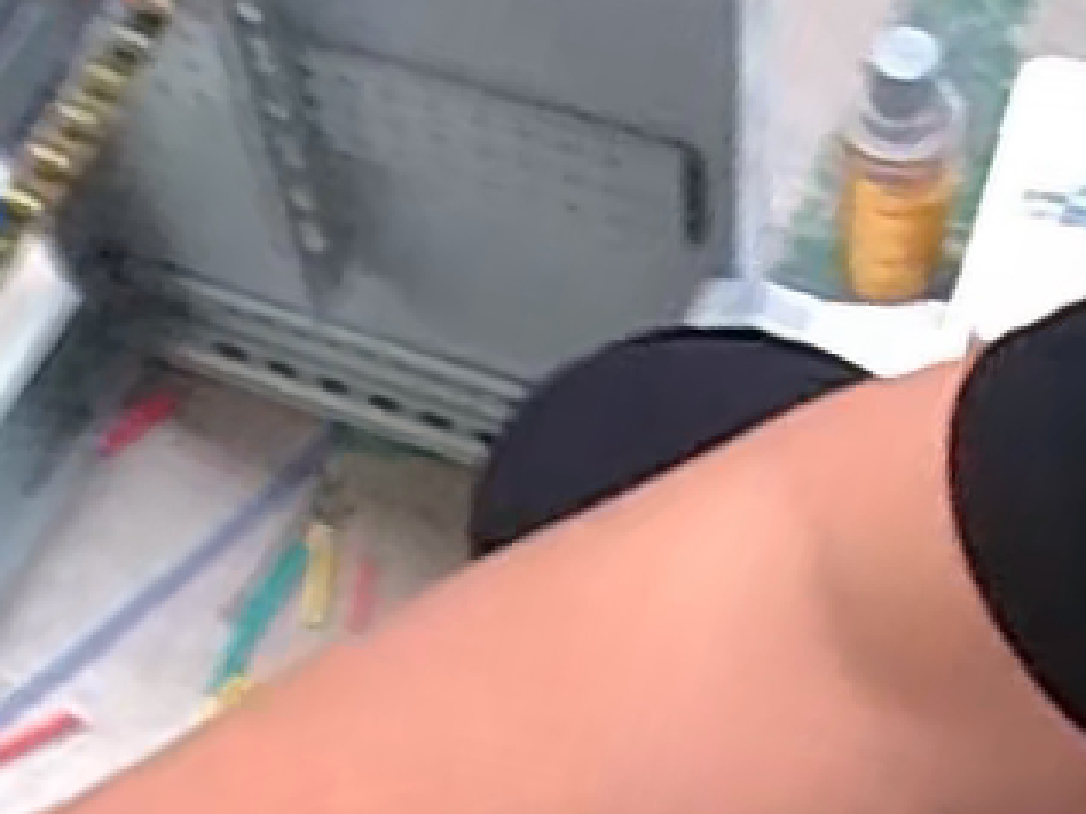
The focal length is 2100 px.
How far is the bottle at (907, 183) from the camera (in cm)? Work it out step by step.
Edge pixels: (911, 26), (888, 306)
Physical size ≈ 13.8 cm
Size in the image = √((911 - 888)² + (306 - 26)²) = 281 px
Distance from the camera = focal length × physical size / size in the image = 2100 × 13.8 / 281 = 103.1 cm
